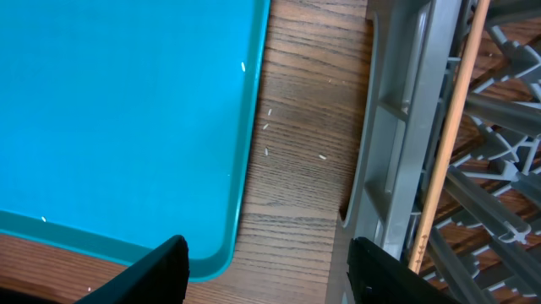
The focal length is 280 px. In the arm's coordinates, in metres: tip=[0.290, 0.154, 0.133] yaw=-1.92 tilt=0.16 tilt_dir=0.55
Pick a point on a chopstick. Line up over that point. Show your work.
Chopstick: pixel (447, 134)
Where the gripper would land: (290, 139)
Offset right in the image: about 0.067 m
Offset up in the image: about 0.035 m
Image right, in the arm's axes = (cos(yaw), sin(yaw)) = (cos(-1.92), sin(-1.92)) = (-0.342, -0.940)
Image up, in the arm's axes = (-sin(yaw), cos(yaw)) = (0.940, -0.342)
Move = offset right * image right + offset up * image up = 0.067 * (-0.342, -0.940) + 0.035 * (0.940, -0.342) = (0.010, -0.075) m
Target = tip + move = (0.290, 0.154) + (0.010, -0.075) = (0.300, 0.079) m
Length of the move = sqrt(0.010^2 + (-0.075)^2) = 0.076 m
Lined up to begin with (within 0.02 m)? 0.076 >= 0.02, so no
